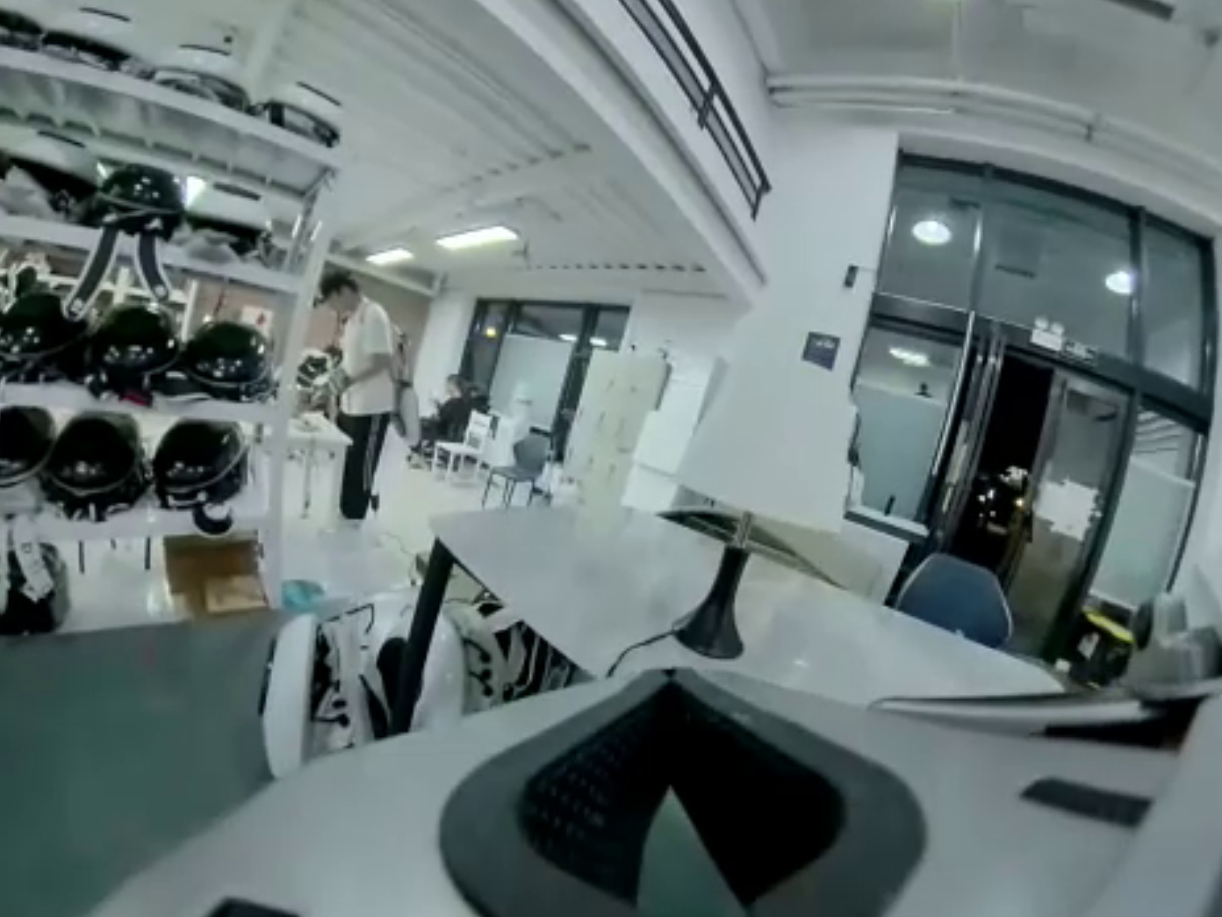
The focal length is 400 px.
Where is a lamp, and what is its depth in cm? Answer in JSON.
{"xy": [770, 436], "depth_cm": 40.0}
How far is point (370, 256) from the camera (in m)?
4.206
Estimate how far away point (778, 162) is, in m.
3.443
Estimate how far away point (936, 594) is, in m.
1.273
